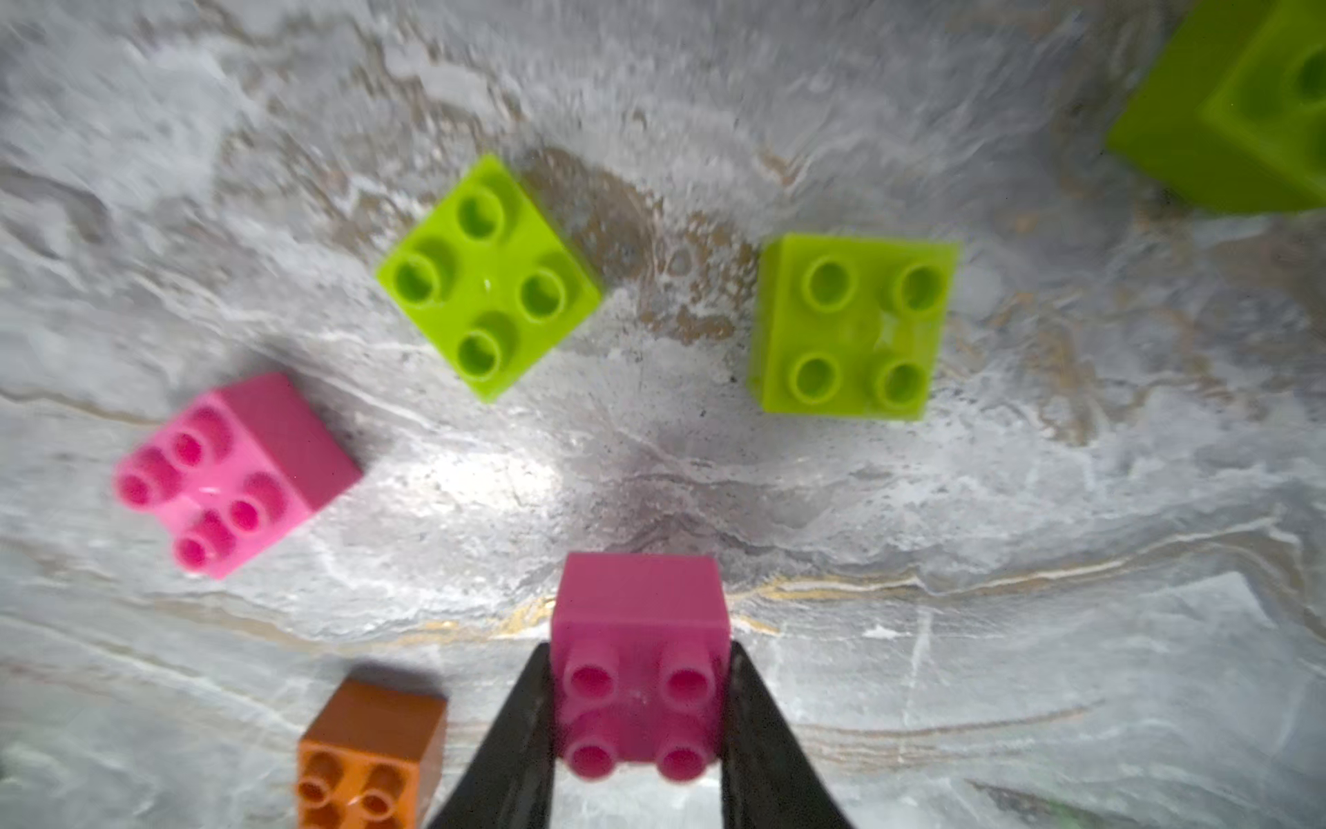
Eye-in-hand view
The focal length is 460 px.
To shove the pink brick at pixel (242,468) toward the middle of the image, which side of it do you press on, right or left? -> left
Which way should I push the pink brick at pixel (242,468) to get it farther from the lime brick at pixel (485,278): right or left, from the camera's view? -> left
